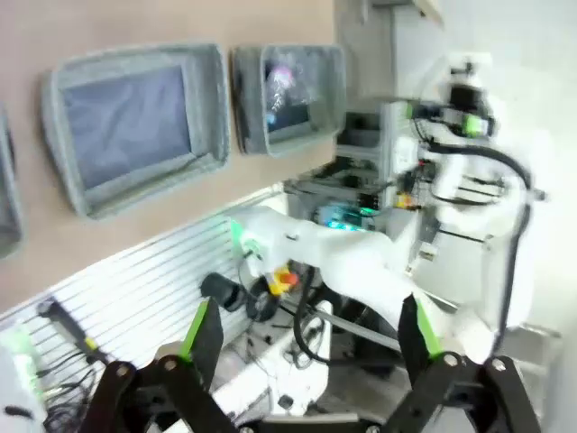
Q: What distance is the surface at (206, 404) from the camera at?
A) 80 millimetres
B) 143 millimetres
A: A) 80 millimetres
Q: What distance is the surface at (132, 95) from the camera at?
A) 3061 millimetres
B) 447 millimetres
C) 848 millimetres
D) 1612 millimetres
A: B) 447 millimetres
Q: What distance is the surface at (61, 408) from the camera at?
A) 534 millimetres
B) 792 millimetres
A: A) 534 millimetres
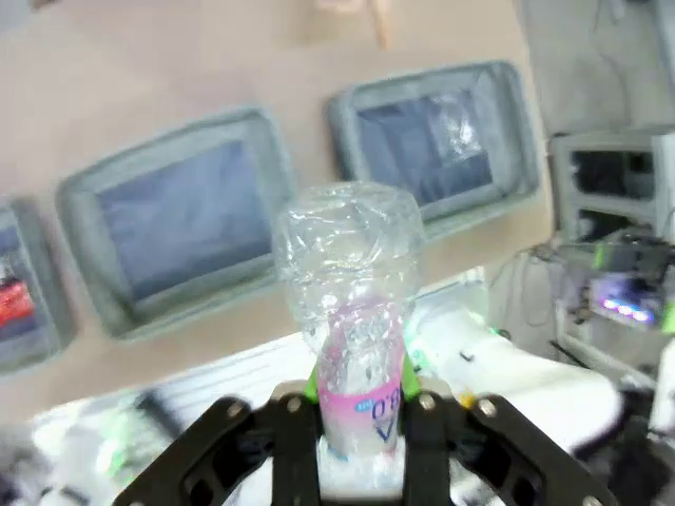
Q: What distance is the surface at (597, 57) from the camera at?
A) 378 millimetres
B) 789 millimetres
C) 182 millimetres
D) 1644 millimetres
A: D) 1644 millimetres
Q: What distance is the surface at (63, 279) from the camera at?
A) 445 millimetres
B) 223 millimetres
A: A) 445 millimetres
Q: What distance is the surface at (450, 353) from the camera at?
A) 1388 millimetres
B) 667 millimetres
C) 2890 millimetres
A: B) 667 millimetres
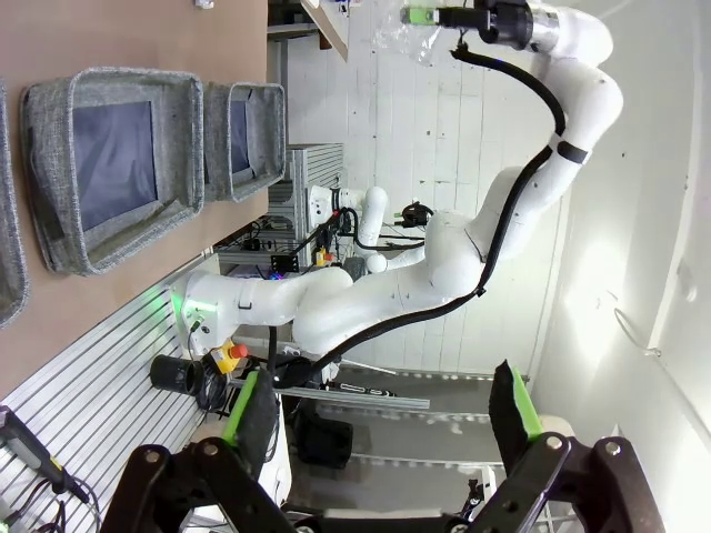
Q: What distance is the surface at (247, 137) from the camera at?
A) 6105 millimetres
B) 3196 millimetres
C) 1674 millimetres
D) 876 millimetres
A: D) 876 millimetres
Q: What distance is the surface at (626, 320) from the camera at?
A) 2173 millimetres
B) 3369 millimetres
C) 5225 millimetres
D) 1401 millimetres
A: A) 2173 millimetres
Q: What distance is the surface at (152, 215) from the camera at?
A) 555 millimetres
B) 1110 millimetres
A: A) 555 millimetres
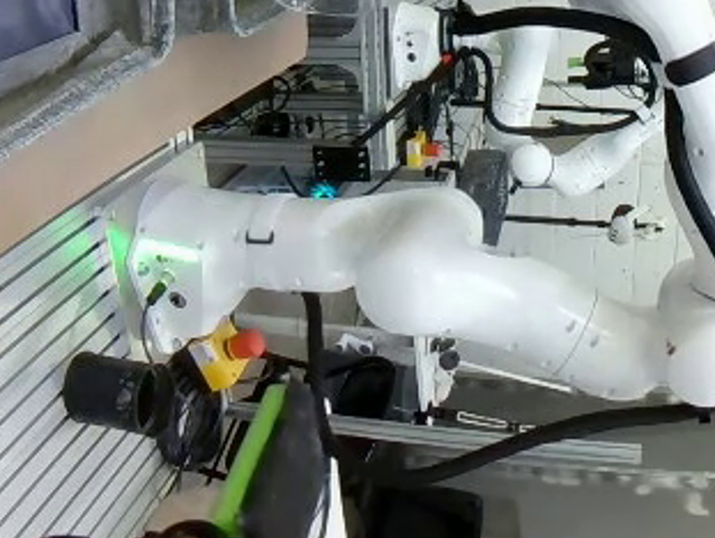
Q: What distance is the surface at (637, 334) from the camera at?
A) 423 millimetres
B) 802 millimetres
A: B) 802 millimetres
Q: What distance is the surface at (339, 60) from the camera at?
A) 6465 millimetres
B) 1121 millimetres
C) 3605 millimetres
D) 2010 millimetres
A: D) 2010 millimetres
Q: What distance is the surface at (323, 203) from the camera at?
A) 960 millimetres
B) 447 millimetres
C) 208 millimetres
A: A) 960 millimetres
